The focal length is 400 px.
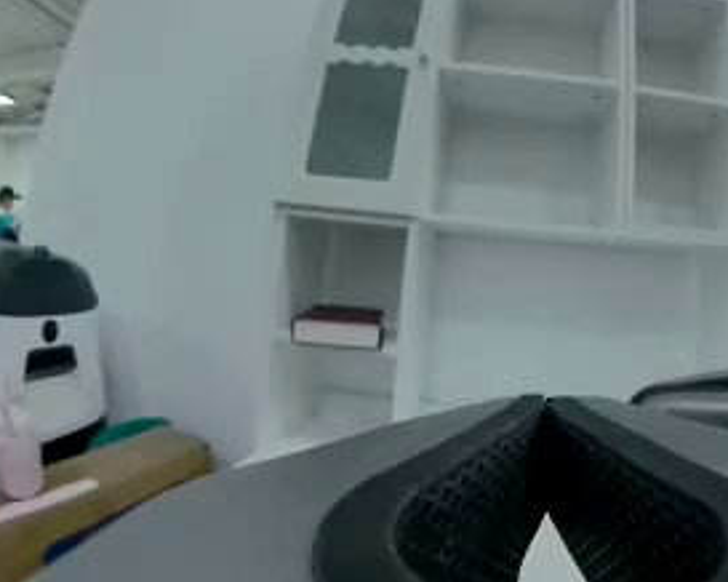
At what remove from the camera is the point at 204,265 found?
1.192m

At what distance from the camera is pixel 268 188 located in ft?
3.679

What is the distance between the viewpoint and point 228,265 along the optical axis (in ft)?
3.822

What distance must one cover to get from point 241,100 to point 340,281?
609mm

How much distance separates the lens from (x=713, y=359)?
0.707 m

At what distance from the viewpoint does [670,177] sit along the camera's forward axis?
78.0 centimetres

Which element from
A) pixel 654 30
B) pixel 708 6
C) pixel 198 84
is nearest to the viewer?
pixel 708 6

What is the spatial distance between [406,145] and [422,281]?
28.9 cm

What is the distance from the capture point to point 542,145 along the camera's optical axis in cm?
89.0

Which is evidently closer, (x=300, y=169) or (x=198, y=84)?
(x=300, y=169)

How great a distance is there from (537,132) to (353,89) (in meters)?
0.472

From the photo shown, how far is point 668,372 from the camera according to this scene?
0.825 metres

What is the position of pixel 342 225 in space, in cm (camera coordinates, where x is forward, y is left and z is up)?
(104.4, 5.7, 16.1)

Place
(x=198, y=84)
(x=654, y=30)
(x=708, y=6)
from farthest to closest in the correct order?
(x=198, y=84), (x=654, y=30), (x=708, y=6)

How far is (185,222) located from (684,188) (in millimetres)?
1385

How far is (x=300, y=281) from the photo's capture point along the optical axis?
0.945 m

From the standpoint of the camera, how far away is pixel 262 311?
33.98 inches

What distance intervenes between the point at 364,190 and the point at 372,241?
25.8 cm

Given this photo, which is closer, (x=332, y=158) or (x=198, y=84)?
(x=332, y=158)

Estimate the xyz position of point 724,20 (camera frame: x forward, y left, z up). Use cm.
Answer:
(52.4, -77.8, 61.6)

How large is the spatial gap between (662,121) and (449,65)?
0.523 metres

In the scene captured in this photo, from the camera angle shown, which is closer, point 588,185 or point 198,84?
point 588,185

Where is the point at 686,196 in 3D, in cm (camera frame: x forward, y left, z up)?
(77.0, -79.6, 21.7)
